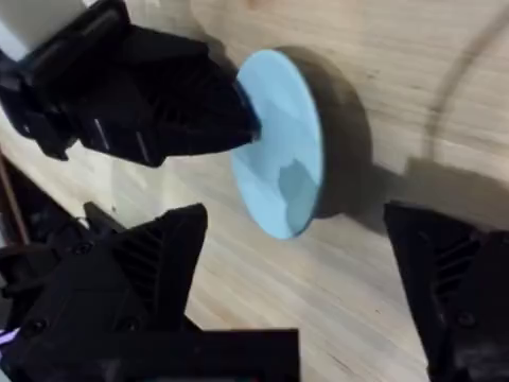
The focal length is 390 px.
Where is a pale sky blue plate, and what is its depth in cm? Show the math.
Position in the image: (278, 163)
Endpoints: (278, 52), (278, 238)
Size in pixels = 238 - 52 = 186 px
True size: about 11.0 cm
Distance = focal length * true size / size in pixels = 390 * 11.0 / 186 = 23.1 cm
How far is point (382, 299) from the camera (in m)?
0.252
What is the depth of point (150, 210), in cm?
44.1
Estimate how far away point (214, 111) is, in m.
0.240
